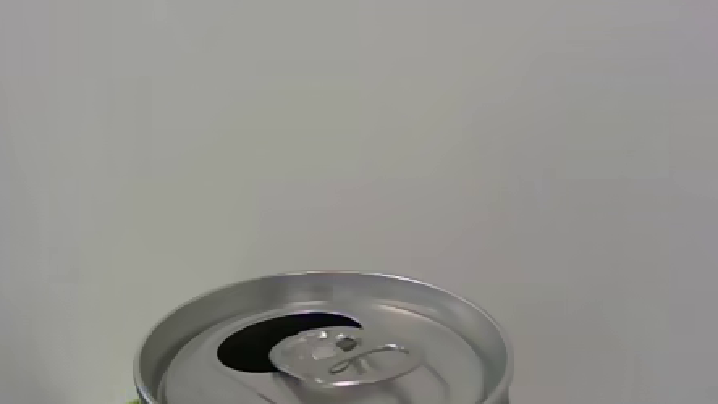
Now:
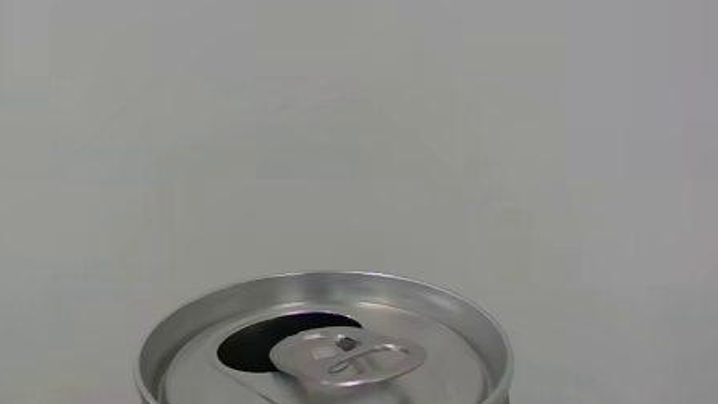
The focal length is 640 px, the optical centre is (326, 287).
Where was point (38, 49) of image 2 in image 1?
[377, 87]
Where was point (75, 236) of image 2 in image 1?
[390, 211]
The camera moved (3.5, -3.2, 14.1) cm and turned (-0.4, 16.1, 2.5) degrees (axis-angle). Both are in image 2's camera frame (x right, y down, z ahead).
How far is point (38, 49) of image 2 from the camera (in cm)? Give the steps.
Same point in image 1: (377, 87)
Lens distortion: small
Corrected for the turn = (377, 87) rotated by (0.4, -16.1, -2.5) degrees = (186, 80)
Parallax in x = 186 − 38 = 148 px
Pixels from centre = 186 − 326 = -140 px
Depth = (focal length × move right − pixels from centre × move ahead) ÷ parallax = (640 × 3.5 − (-140) × 14.1) ÷ 148 = (2240 − (-1974)) ÷ 148 = 4214 ÷ 148 = 28.5 cm
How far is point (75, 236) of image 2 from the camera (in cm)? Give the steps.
Same point in image 1: (390, 211)
Lens distortion: small
Corrected for the turn = (390, 211) rotated by (0.4, -16.1, -2.5) degrees = (205, 207)
Parallax in x = 205 − 75 = 130 px
Pixels from centre = 205 − 326 = -121 px
Depth = (focal length × move right − pixels from centre × move ahead) ÷ parallax = (640 × 3.5 − (-121) × 14.1) ÷ 130 = (2240 − (-1706.1)) ÷ 130 = 3946.1 ÷ 130 = 30.4 cm
